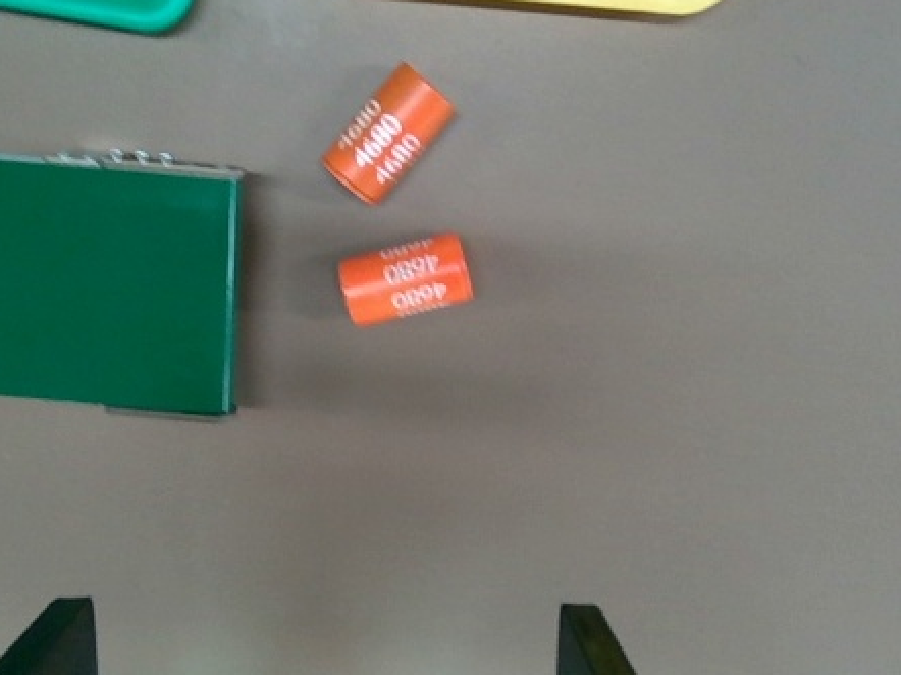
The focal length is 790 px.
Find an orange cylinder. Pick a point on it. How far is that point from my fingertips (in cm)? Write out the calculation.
Where the fingertips would meet: pixel (334, 623), depth ~ 16.4 cm
Orange cylinder: pixel (402, 119), depth ~ 47.9 cm
Forward = object depth - fingertip depth = 47.9 - 16.4 = 31.5 cm
Right of the fingertips ~ 2.1 cm
Down from the fingertips ~ -19.1 cm
Straight-line distance = sqrt(forward**2 + right**2 + down**2) = sqrt(31.5**2 + 2.1**2 + (-19.1)**2) = 36.9 cm
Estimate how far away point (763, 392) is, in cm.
57.2
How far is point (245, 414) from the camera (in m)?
0.580
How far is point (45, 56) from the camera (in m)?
0.502
